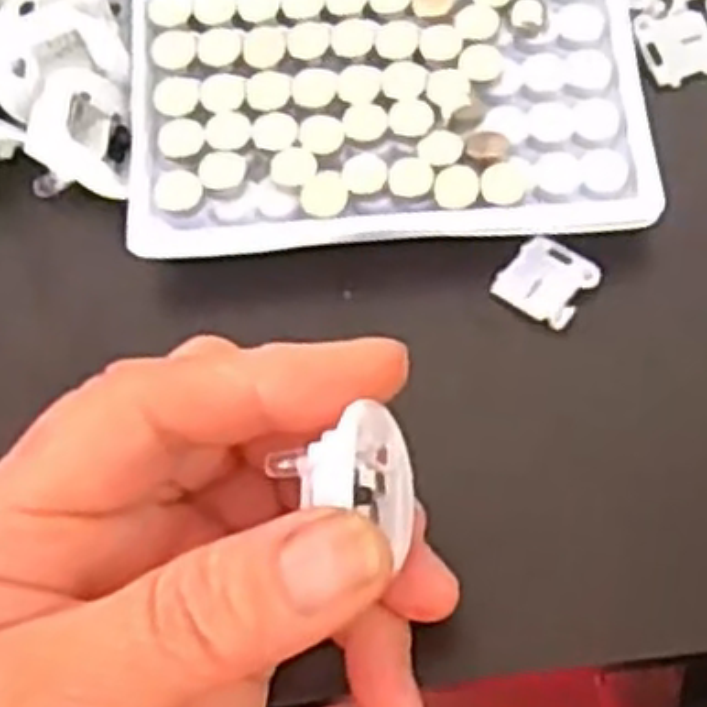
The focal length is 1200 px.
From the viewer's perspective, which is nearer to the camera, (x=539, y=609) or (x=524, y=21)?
(x=539, y=609)

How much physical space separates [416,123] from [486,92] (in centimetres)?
2.2

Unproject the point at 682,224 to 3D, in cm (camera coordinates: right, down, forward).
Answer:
(8.5, -3.4, 30.4)

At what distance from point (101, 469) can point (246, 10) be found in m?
0.15

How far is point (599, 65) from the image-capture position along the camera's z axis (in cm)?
31.3

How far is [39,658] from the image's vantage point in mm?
199

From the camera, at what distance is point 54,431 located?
219 mm

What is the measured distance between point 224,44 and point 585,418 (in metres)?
0.13

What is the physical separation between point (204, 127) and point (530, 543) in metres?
0.13

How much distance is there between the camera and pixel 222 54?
1.040 feet

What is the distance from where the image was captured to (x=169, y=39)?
0.32 metres

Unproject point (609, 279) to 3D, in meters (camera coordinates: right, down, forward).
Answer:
(0.065, -0.019, 0.300)

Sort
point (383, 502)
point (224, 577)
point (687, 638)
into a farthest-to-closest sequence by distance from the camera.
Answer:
point (687, 638) → point (383, 502) → point (224, 577)

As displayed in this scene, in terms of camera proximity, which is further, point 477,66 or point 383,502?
point 477,66

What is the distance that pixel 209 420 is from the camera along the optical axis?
0.22m

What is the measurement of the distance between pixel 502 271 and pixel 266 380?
0.320 ft

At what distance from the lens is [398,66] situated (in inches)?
12.24

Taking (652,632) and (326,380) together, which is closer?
(326,380)

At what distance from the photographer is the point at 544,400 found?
0.951 ft

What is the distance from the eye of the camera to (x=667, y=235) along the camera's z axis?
0.30 meters

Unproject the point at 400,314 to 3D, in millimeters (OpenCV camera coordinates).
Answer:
(12, -10, 299)

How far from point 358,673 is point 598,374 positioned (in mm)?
97

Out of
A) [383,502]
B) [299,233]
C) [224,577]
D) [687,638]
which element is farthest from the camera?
[299,233]
